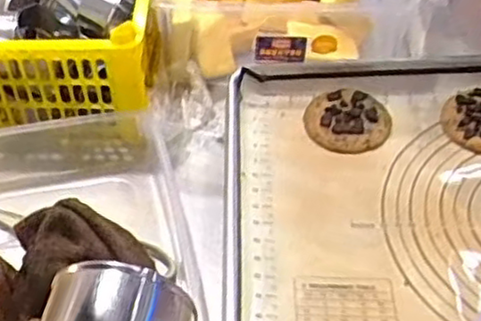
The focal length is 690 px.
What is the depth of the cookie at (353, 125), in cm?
74.4
